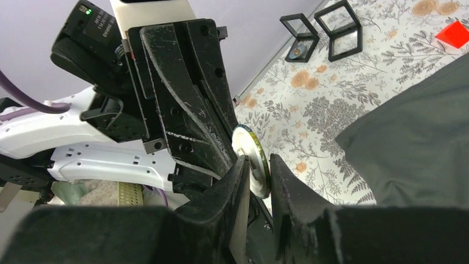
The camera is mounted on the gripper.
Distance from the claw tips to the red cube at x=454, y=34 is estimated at 42 cm.
